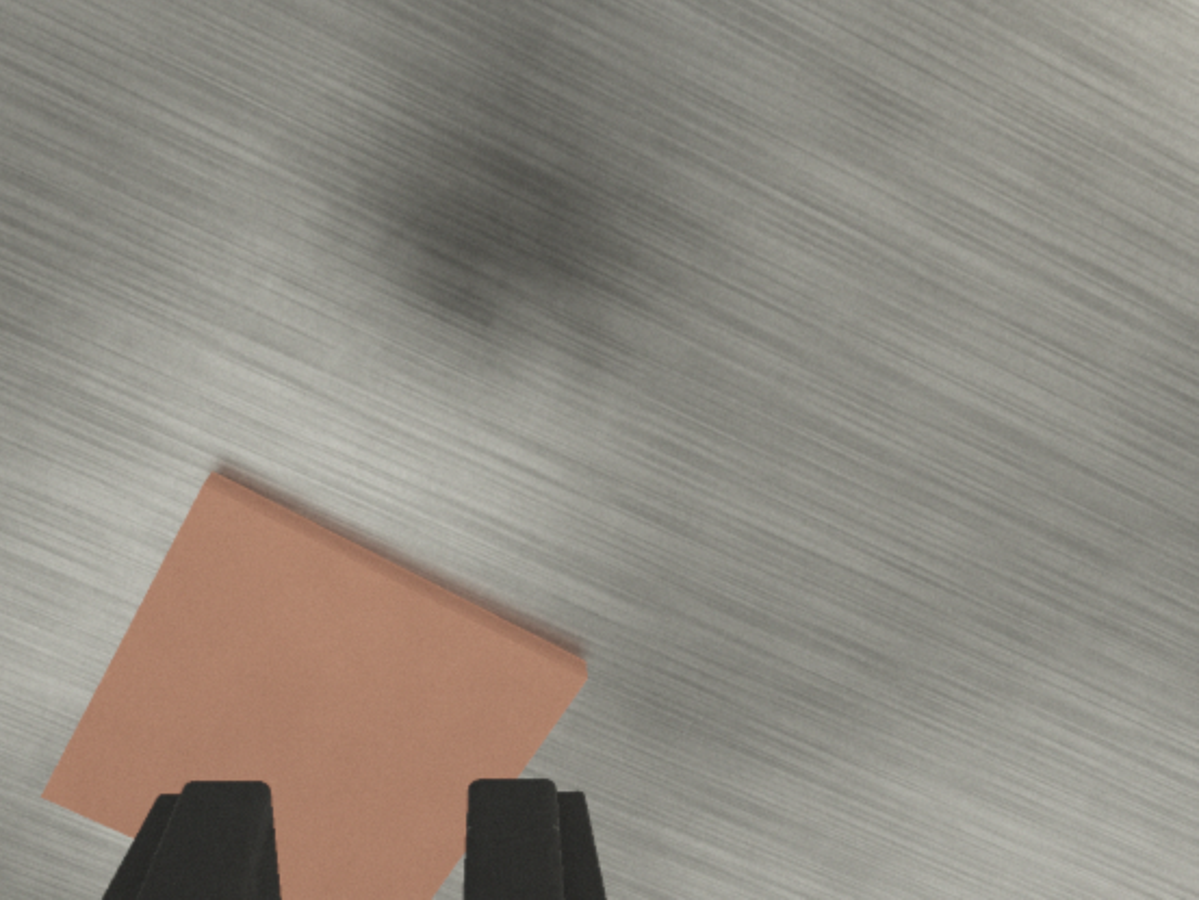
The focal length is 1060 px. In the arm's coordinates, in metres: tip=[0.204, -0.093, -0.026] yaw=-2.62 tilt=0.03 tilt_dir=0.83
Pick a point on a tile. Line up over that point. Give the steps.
Tile: pixel (313, 699)
Where the gripper would land: (449, 484)
Offset right in the picture: about -0.020 m
Offset up in the picture: about -0.033 m
Picture right, in the arm's axes = (cos(yaw), sin(yaw)) = (cos(-2.62), sin(-2.62)) = (-0.867, -0.498)
Picture up, in the arm's axes = (-sin(yaw), cos(yaw)) = (0.498, -0.867)
Move = offset right * picture right + offset up * picture up = -0.020 * (-0.867, -0.498) + (-0.033) * (0.498, -0.867) = (0.001, 0.039) m
New position = tip + move = (0.204, -0.093) + (0.001, 0.039) = (0.205, -0.054) m
Distance to move = sqrt(0.001^2 + 0.039^2) = 0.039 m
Lined up already (within 0.02 m)? 0.039 >= 0.02, so no
